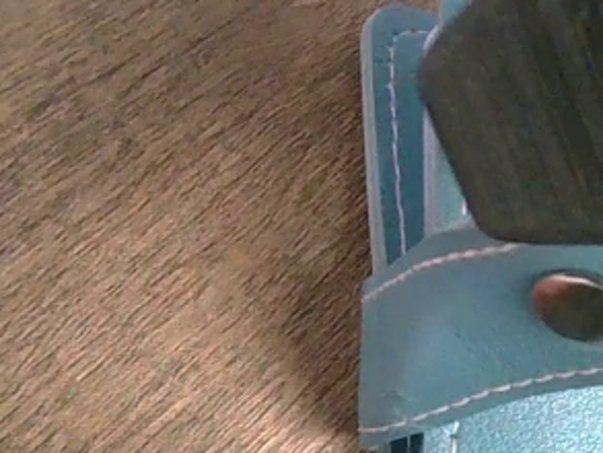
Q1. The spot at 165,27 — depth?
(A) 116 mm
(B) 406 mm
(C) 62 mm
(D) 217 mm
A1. (A) 116 mm

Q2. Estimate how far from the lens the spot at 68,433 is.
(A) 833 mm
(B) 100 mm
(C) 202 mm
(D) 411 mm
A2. (B) 100 mm

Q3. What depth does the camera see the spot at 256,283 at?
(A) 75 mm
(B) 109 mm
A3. (B) 109 mm

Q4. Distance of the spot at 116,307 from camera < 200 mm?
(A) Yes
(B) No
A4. (A) Yes

